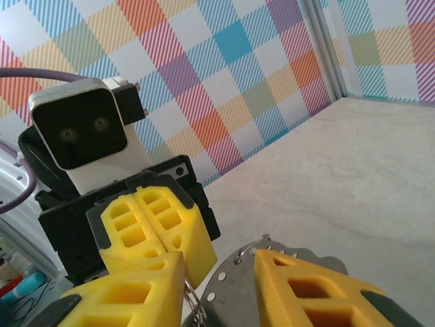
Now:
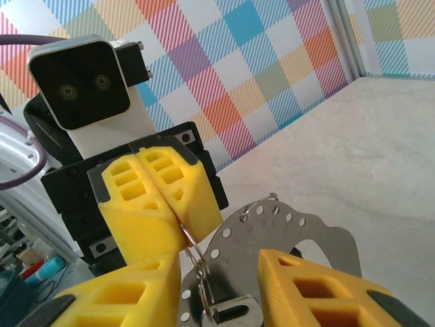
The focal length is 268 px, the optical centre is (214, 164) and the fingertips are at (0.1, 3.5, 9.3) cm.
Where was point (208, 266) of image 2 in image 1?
[205, 310]
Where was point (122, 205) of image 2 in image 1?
[123, 252]
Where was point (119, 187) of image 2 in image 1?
[119, 232]
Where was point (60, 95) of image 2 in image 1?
[60, 138]
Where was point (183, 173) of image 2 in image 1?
[180, 217]
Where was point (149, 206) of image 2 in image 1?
[149, 254]
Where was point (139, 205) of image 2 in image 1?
[140, 252]
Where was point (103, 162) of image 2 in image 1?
[101, 200]
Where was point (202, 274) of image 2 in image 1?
[199, 318]
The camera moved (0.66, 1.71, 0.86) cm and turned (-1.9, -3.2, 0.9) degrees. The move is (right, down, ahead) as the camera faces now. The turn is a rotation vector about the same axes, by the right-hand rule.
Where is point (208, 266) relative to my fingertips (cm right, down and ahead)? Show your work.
Match in image 1: (205, 310)
Lens distortion: small
With the camera's turn undone = (205, 310) rotated by (1.9, 3.2, -0.9) degrees = (222, 299)
Disparity in y = 299 − 266 = 33 px
Pixels from centre = 299 − 164 = 135 px
Depth = (focal length × move down − pixels from centre × move ahead) / disparity = (268 × 1.71 − 135 × 0.86) / 33 = (458.28 − 116.1) / 33 = 342.18 / 33 = 10.4 cm
Right of the camera = (x − centre x) × depth / focal length = (208 − 214) × 10.4 / 268 = -0.2 cm
Down from the camera = (y − centre y) × depth / focal length = (266 − 164) × 10.4 / 268 = 4.0 cm
From the fingertips = (right, down, depth) − fingertips = (-0.2, 4.0, 10.4) − (0.1, 3.5, 9.3) = (-0.3, 0.5, 1.1) cm
Is that point where the fingertips would close? maybe
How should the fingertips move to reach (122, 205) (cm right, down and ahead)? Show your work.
Match in image 1: (123, 252)
Lens distortion: small
With the camera's turn undone = (123, 252) rotated by (1.9, 3.2, -0.9) degrees = (142, 242)
Disparity in y = 242 − 205 = 37 px
Pixels from centre = 242 − 164 = 78 px
Depth = (focal length × move down − pixels from centre × move ahead) / disparity = (268 × 1.71 − 78 × 0.86) / 37 = (458.28 − 67.08) / 37 = 391.2 / 37 = 10.6 cm
Right of the camera = (x − centre x) × depth / focal length = (122 − 214) × 10.6 / 268 = -3.6 cm
Down from the camera = (y − centre y) × depth / focal length = (205 − 164) × 10.6 / 268 = 1.6 cm
From the fingertips = (right, down, depth) − fingertips = (-3.6, 1.6, 10.6) − (0.1, 3.5, 9.3) = (-3.7, -1.9, 1.3) cm
Is that point where the fingertips would close? no
